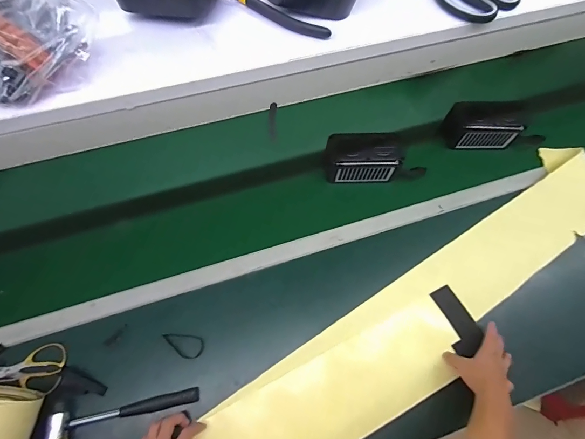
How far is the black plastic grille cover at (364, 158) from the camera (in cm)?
80.1
